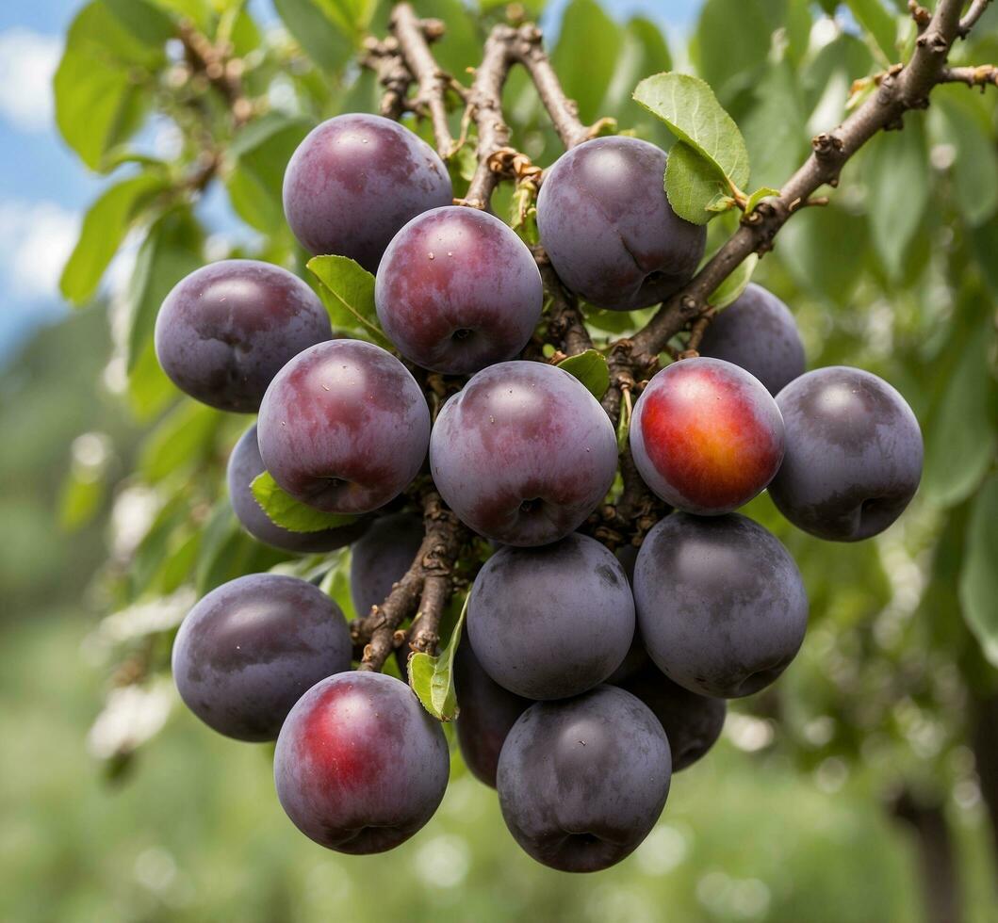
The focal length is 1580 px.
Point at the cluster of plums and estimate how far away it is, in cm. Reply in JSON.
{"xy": [521, 486], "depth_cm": 39.7}
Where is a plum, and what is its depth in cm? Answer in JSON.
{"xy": [717, 603], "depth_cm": 41.3}
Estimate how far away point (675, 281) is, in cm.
45.4
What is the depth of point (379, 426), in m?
0.411
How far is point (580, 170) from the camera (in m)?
0.435
